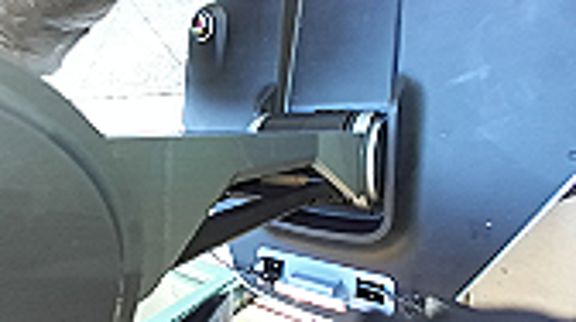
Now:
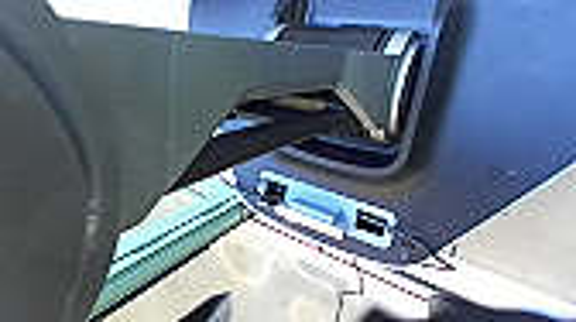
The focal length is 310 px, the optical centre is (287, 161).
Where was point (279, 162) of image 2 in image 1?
[274, 238]
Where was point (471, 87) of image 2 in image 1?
[435, 152]
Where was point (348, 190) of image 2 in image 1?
[341, 258]
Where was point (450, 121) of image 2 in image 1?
[424, 184]
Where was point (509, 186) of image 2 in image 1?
[491, 238]
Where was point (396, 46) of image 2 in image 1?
[362, 125]
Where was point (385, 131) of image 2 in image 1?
[367, 198]
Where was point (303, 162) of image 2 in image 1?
[294, 234]
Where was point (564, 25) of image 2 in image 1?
[497, 96]
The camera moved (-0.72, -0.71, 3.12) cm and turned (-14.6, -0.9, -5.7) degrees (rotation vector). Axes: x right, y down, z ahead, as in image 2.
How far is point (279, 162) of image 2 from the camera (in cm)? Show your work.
Same point in image 1: (274, 238)
Lens distortion: small
Without the rotation = (274, 238) rotated by (14.6, 0.9, 5.7) degrees = (276, 156)
Parallax in y = 156 - 162 = -6 px, too small to triangulate
Depth ~ 50.1 cm
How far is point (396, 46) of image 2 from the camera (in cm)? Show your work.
Same point in image 1: (362, 125)
Lens distortion: small
Without the rotation = (362, 125) rotated by (14.6, 0.9, 5.7) degrees = (380, 49)
Parallax in x = 380 - 396 = -16 px
Pixels from centre = 380 - 287 = 93 px
Depth = (focal length * move right - pixels from centre * move ahead) / parallax = (310 * (-0.72) - 93 * 3.12) / (-16) = (-223.2 - 290.16) / (-16) = -513.36 / (-16) = 32.1 cm
